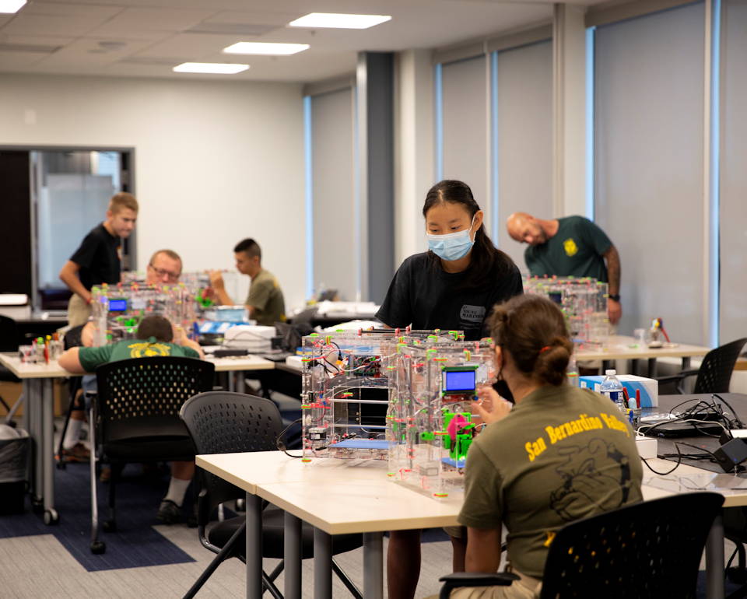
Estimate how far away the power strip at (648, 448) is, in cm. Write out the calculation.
Opposite edges: (646, 436), (646, 459)
Physical size ≈ 6.5 cm
Size in pixels = 459 - 436 = 23 px
Focal length ≈ 1030 px
Distance = focal length * physical size / size in pixels = 1030 * 6.5 / 23 = 291.1 cm
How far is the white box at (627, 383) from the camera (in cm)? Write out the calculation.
Opposite edges: (579, 379), (658, 395)
Physical size ≈ 27.9 cm
Size in pixels = sqrt((658 - 579)^2 + (395 - 379)^2) = 81 px
Distance = focal length * physical size / size in pixels = 1030 * 27.9 / 81 = 354.8 cm
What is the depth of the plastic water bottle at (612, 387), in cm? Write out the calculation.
Opposite edges: (606, 370), (626, 411)
Physical size ≈ 14.2 cm
Size in pixels = sqrt((626 - 606)^2 + (411 - 370)^2) = 46 px
Distance = focal length * physical size / size in pixels = 1030 * 14.2 / 46 = 318.0 cm
